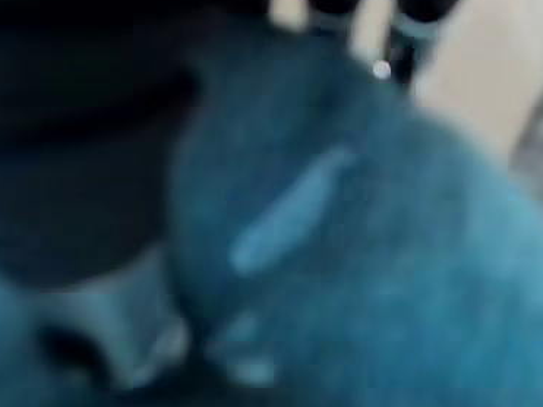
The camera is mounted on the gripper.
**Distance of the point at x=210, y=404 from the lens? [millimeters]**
about 89mm

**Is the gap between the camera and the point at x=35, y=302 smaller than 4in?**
yes

